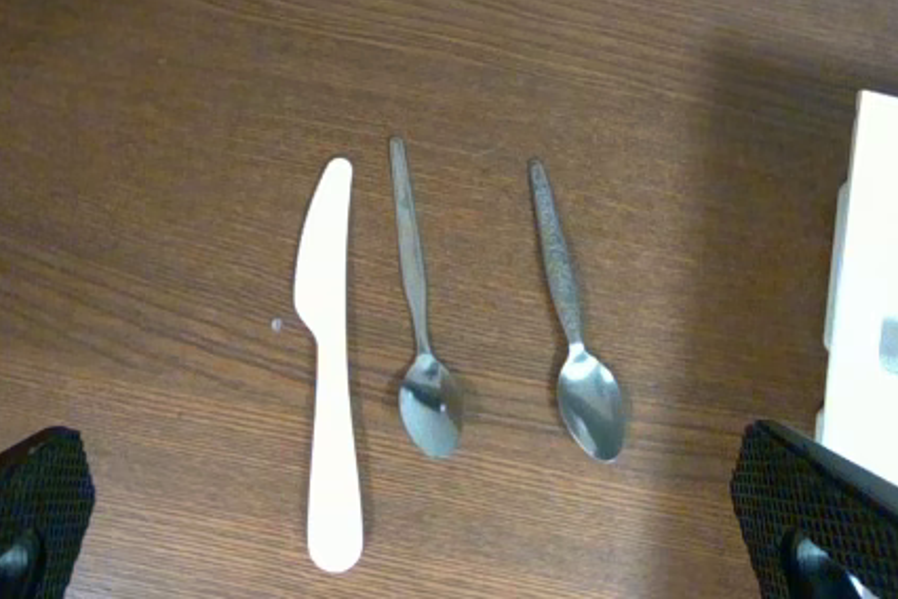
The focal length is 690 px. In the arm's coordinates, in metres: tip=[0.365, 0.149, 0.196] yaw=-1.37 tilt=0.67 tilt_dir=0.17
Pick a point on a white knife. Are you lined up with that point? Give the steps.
White knife: pixel (319, 275)
Spot straight below the gripper: (404, 399)
Error right in the picture: about -0.038 m
Error up in the picture: about 0.053 m
Picture right, in the arm's axes = (cos(yaw), sin(yaw)) = (cos(-1.37), sin(-1.37)) = (0.199, -0.980)
Picture up, in the arm's axes = (-sin(yaw), cos(yaw)) = (0.980, 0.199)
Move = error right * picture right + error up * picture up = -0.038 * (0.199, -0.980) + 0.053 * (0.980, 0.199) = (0.044, 0.048) m
Target = tip + move = (0.365, 0.149) + (0.044, 0.048) = (0.409, 0.197) m
Distance to move = sqrt(0.044^2 + 0.048^2) = 0.065 m
Lined up (within 0.02 m)? 0.065 >= 0.02, so no
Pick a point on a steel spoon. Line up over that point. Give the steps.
Steel spoon: pixel (591, 401)
Spot straight below the gripper: (404, 399)
Error right in the picture: about 0.081 m
Error up in the picture: about -0.001 m
Picture right, in the arm's axes = (cos(yaw), sin(yaw)) = (cos(-1.37), sin(-1.37)) = (0.199, -0.980)
Picture up, in the arm's axes = (-sin(yaw), cos(yaw)) = (0.980, 0.199)
Move = error right * picture right + error up * picture up = 0.081 * (0.199, -0.980) + (-0.001) * (0.980, 0.199) = (0.015, -0.080) m
Target = tip + move = (0.365, 0.149) + (0.015, -0.080) = (0.380, 0.069) m
Distance to move = sqrt(0.015^2 + (-0.080)^2) = 0.081 m
Lined up before moving (within 0.02 m)? 0.081 >= 0.02, so no
